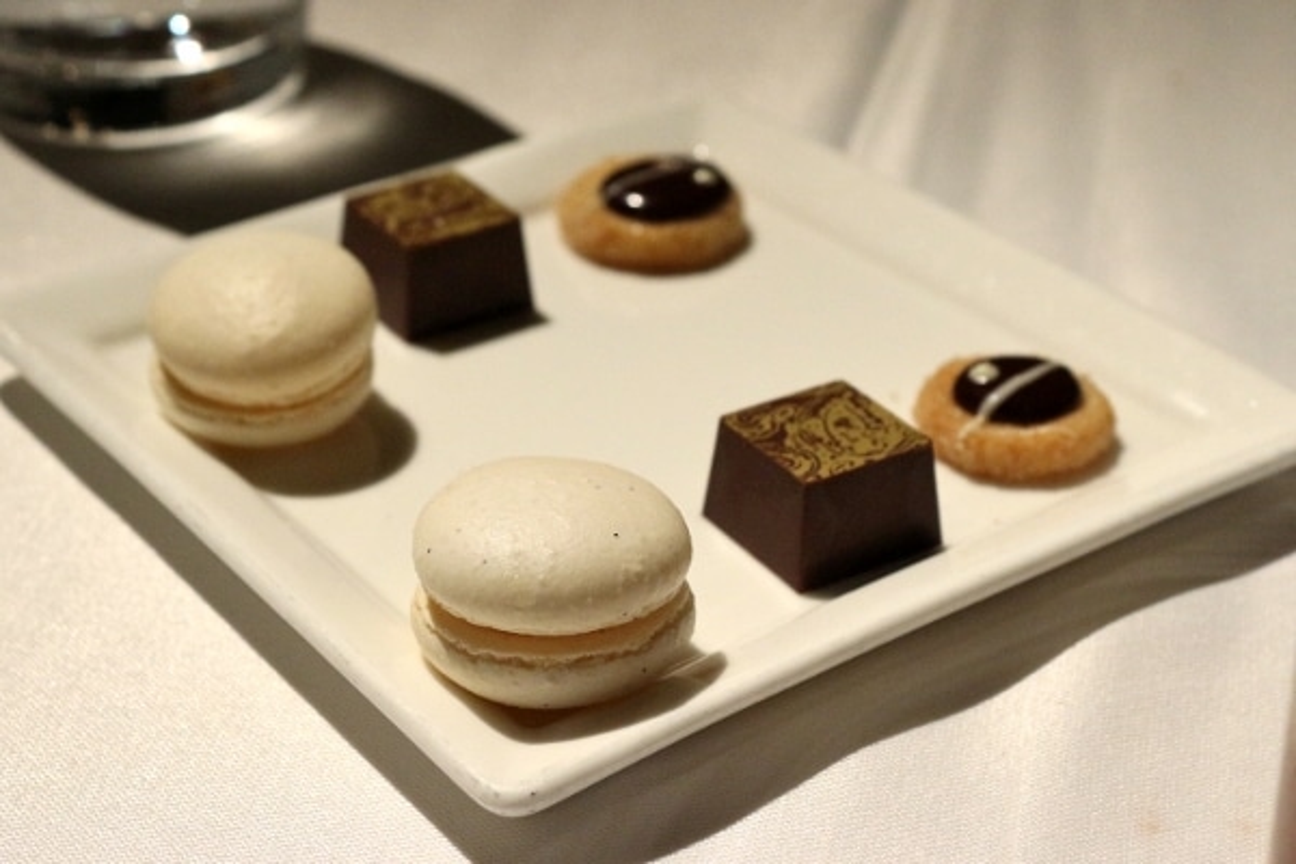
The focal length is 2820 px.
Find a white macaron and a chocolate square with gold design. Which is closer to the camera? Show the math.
White macaron: at (551, 582), depth ≈ 39.0 cm
Chocolate square with gold design: at (824, 484), depth ≈ 43.0 cm
Compare the depths: 39.0 < 43.0
Closer to the camera: white macaron
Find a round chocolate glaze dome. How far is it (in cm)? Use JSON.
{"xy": [1018, 389], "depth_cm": 46.8}
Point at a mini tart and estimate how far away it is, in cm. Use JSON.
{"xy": [1014, 439], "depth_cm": 46.0}
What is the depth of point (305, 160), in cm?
59.9
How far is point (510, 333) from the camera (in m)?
0.511
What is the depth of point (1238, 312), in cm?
55.5
